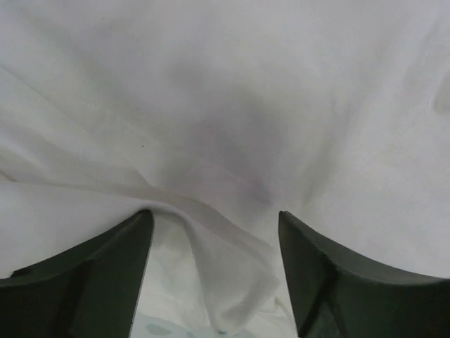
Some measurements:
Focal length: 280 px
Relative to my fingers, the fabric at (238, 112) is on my right.
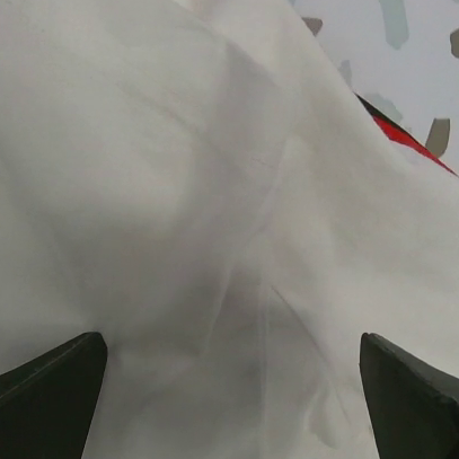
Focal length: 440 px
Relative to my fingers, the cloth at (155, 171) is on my left.
